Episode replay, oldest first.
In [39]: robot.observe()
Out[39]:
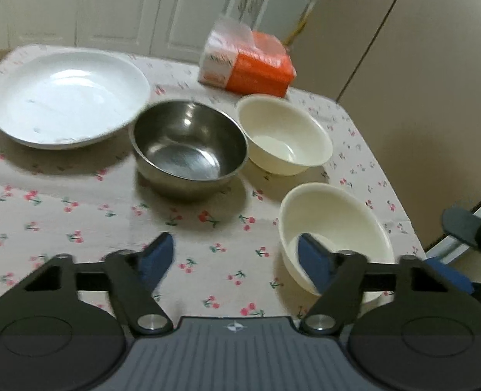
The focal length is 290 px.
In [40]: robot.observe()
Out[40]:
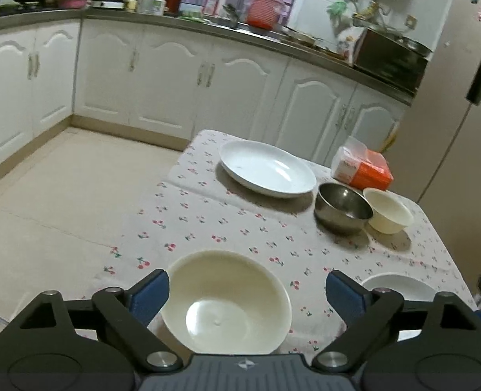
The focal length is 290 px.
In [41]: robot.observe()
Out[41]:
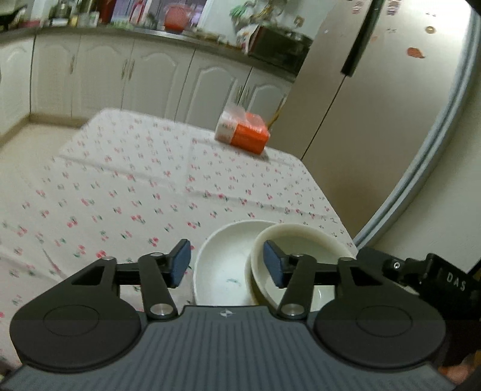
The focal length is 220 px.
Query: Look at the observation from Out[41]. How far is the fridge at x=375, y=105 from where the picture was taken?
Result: 0.539 metres
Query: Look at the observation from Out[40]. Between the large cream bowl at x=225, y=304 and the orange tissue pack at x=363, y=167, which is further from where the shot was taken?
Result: The orange tissue pack
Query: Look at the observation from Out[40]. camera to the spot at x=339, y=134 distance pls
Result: 1.530 metres
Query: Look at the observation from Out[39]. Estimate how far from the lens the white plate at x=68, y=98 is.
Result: 0.249 metres
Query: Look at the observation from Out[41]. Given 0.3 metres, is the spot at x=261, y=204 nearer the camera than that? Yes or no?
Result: No
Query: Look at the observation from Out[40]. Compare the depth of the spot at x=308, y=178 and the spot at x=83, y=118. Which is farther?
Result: The spot at x=83, y=118
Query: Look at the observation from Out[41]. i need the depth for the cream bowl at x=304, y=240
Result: 0.177 metres
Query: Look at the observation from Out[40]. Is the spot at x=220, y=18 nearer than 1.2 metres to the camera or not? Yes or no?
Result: No
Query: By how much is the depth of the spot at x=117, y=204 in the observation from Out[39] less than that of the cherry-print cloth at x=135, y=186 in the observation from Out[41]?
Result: 0.099 metres
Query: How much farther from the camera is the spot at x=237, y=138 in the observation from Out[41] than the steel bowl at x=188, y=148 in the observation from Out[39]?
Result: 0.234 metres
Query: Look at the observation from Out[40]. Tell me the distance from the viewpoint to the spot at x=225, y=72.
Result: 1.392 metres
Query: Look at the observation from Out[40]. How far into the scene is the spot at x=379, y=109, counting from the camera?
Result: 1.430 metres
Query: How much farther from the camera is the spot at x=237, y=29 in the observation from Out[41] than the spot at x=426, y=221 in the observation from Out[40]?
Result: 0.835 metres
